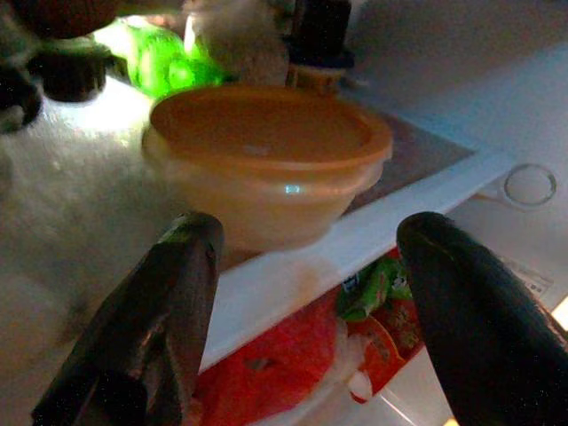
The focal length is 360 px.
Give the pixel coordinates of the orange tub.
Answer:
(265, 160)

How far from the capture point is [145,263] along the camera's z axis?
72mm

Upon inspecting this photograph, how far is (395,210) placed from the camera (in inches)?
9.99

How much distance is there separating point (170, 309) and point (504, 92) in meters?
0.415

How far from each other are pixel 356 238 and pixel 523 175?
26.6cm

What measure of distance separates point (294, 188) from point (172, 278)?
0.099m

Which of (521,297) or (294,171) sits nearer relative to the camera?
(521,297)

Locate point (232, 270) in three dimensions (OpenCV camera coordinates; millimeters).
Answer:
(-27, 28, 175)

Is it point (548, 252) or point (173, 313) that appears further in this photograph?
point (548, 252)

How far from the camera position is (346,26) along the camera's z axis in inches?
17.57

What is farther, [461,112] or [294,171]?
[461,112]

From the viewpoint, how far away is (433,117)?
0.424m

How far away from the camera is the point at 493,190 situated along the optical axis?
402 millimetres

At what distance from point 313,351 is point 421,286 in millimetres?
235

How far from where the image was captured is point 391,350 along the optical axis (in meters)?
0.388

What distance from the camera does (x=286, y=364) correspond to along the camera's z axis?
11.76 inches

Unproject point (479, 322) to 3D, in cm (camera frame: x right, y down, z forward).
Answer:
(3.4, 2.0, 6.5)

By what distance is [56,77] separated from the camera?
0.330 metres
